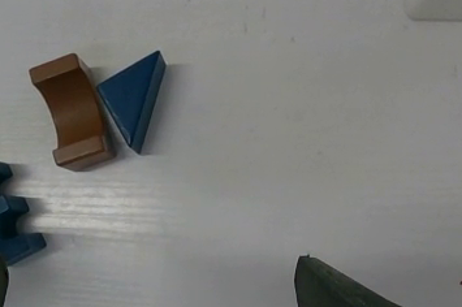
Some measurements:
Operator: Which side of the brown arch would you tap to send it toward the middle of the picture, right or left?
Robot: left
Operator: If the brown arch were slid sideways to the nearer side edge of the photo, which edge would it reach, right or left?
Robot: left
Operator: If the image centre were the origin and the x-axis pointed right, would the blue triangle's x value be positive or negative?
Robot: negative
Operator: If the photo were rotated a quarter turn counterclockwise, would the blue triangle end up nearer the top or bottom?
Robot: bottom
